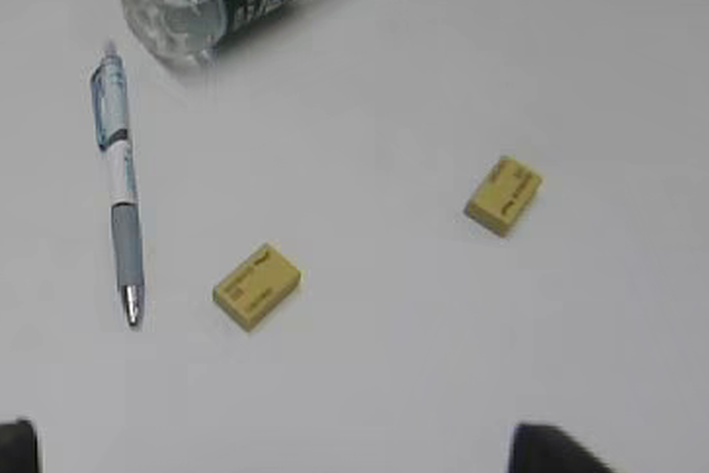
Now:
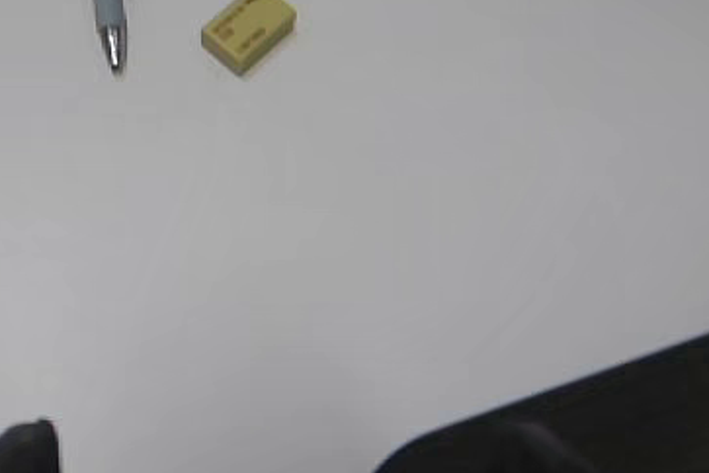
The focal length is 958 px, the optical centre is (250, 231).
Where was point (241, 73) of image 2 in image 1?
[248, 329]
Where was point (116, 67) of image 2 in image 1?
[133, 324]
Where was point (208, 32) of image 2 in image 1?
[219, 291]
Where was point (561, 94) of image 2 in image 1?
[546, 353]
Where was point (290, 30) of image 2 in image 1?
[294, 288]
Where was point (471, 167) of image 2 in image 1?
[464, 424]
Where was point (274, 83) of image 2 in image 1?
[279, 338]
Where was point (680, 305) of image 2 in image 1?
out of view
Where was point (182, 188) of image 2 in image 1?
[192, 442]
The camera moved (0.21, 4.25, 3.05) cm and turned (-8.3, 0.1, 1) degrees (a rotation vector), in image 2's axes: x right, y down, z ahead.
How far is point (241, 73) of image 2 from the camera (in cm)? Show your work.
Match in image 1: (248, 329)
Lens distortion: small
Corrected for the turn = (248, 329) rotated by (8.3, -0.1, -1) degrees = (247, 190)
Parallax in y = 190 - 73 = 117 px
Pixels from centre = 190 - 231 = -41 px
Depth = (focal length · move down - pixels from centre · move ahead) / parallax = (958 · 4.25 - (-41) · 3.05) / 117 = (4071.5 - (-125.05)) / 117 = 4196.55 / 117 = 35.9 cm
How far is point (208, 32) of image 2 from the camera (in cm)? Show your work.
Match in image 1: (219, 291)
Lens distortion: small
Corrected for the turn = (219, 291) rotated by (8.3, -0.1, -1) degrees = (217, 153)
Parallax in y = 153 - 32 = 121 px
Pixels from centre = 153 - 231 = -78 px
Depth = (focal length · move down - pixels from centre · move ahead) / parallax = (958 · 4.25 - (-78) · 3.05) / 121 = (4071.5 - (-237.9)) / 121 = 4309.4 / 121 = 35.6 cm
